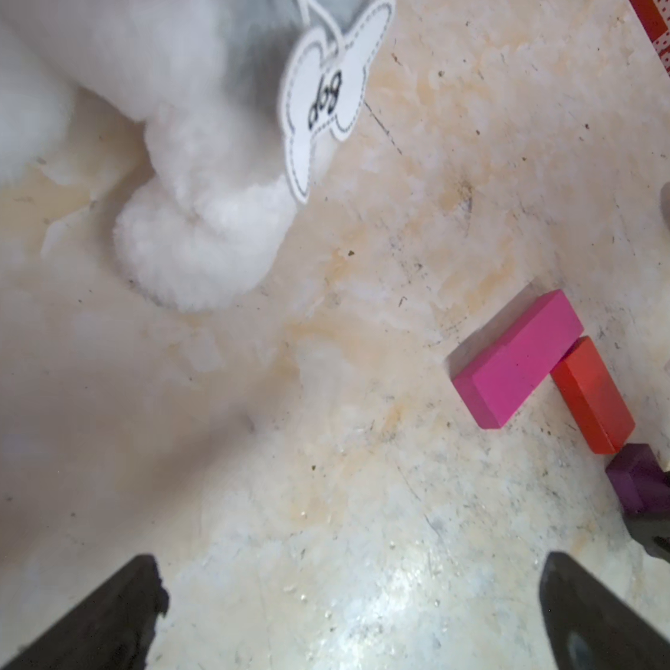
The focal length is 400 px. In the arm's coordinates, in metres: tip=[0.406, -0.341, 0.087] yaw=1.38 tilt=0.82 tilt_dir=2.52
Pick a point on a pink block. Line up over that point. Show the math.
Pink block: at (504, 374)
Spot straight below the gripper: (274, 530)
Error right in the picture ≈ 0.112 m
Error up in the picture ≈ 0.064 m
Picture right, in the arm's axes = (cos(yaw), sin(yaw)) = (cos(1.38), sin(1.38)) = (0.190, 0.982)
Picture up, in the arm's axes = (-sin(yaw), cos(yaw)) = (-0.982, 0.190)
Move = error right · picture right + error up · picture up = 0.112 · (0.190, 0.982) + 0.064 · (-0.982, 0.190) = (-0.042, 0.122) m
Target = tip + move = (0.406, -0.341) + (-0.042, 0.122) = (0.364, -0.219) m
Length of the move = √((-0.042)² + 0.122²) = 0.129 m
Lined up to begin with (within 0.02 m)? 0.129 ≥ 0.02, so no
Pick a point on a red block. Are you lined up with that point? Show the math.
Red block: at (583, 379)
Spot straight below the gripper: (274, 530)
Error right in the picture ≈ 0.174 m
Error up in the picture ≈ 0.066 m
Picture right, in the arm's axes = (cos(yaw), sin(yaw)) = (cos(1.38), sin(1.38)) = (0.190, 0.982)
Picture up, in the arm's axes = (-sin(yaw), cos(yaw)) = (-0.982, 0.190)
Move = error right · picture right + error up · picture up = 0.174 · (0.190, 0.982) + 0.066 · (-0.982, 0.190) = (-0.032, 0.183) m
Target = tip + move = (0.406, -0.341) + (-0.032, 0.183) = (0.374, -0.158) m
Length of the move = √((-0.032)² + 0.183²) = 0.186 m
Lined up (within 0.02 m)? 0.186 ≥ 0.02, so no
